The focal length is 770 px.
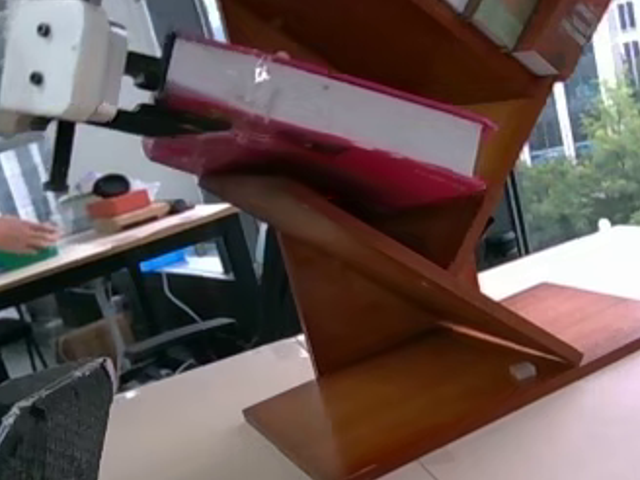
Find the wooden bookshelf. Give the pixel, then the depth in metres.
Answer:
[426, 338], 0.602 metres

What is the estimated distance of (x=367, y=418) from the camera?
497 mm

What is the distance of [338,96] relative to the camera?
36.8 cm

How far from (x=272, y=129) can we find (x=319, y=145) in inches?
1.01

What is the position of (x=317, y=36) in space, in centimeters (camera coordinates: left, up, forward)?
(0.2, 13.6, 52.6)

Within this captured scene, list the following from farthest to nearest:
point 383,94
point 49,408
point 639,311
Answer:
point 639,311 > point 383,94 > point 49,408

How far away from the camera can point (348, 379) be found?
0.571 metres

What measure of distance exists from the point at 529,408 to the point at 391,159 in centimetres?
18.6

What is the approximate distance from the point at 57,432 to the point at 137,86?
11.91 inches

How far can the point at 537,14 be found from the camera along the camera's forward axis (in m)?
0.431

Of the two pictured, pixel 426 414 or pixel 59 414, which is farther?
pixel 426 414

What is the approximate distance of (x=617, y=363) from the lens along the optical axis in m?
0.483

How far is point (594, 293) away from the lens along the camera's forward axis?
1.940 feet

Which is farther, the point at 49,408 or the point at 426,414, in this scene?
the point at 426,414

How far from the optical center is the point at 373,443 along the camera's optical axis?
0.460 metres

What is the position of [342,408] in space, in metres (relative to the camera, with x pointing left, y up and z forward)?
(-0.016, -0.116, 0.522)

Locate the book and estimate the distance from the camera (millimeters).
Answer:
[322,114], 366 millimeters

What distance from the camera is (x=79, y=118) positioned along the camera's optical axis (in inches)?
13.14

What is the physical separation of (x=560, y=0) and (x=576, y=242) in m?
0.385
